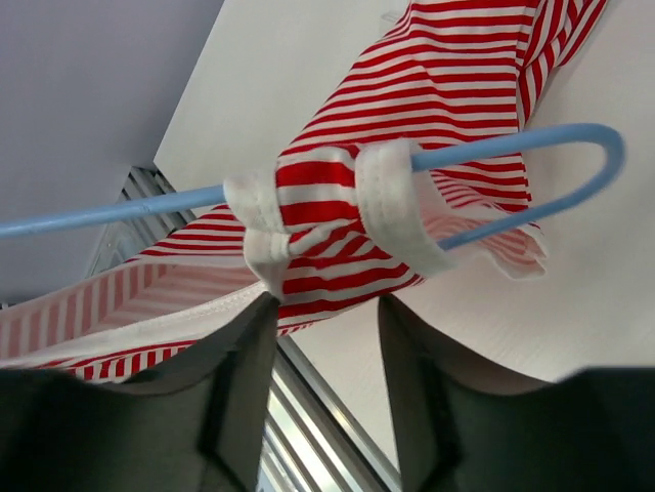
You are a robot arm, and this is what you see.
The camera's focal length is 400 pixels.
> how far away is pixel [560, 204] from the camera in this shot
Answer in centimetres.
26.6 centimetres
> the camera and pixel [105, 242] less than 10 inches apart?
no
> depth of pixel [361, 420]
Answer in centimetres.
34.7 centimetres
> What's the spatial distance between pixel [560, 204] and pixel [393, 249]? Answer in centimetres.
19.9 centimetres
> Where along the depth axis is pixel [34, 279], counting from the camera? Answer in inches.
26.1 inches
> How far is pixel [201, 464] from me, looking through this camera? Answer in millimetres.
66 millimetres
